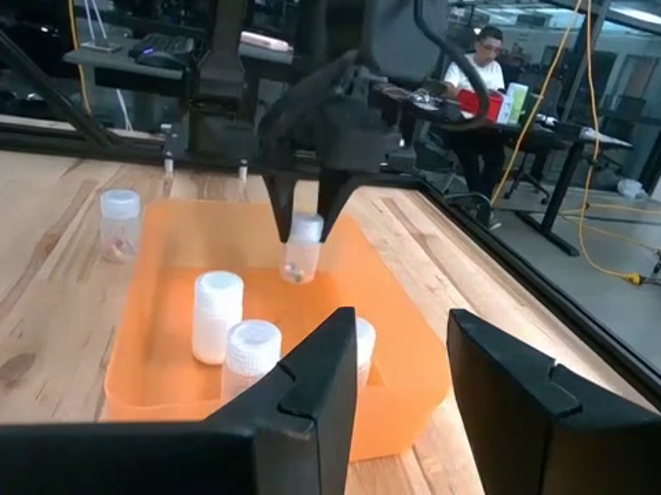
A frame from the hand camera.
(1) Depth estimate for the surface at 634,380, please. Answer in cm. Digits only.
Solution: 37.6
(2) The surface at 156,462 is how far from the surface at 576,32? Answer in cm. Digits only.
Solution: 401.7
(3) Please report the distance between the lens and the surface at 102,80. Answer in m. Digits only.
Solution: 1.155
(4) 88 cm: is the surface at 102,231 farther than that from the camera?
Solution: No
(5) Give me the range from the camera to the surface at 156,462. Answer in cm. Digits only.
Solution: 3.7
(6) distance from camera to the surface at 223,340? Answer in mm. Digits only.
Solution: 315
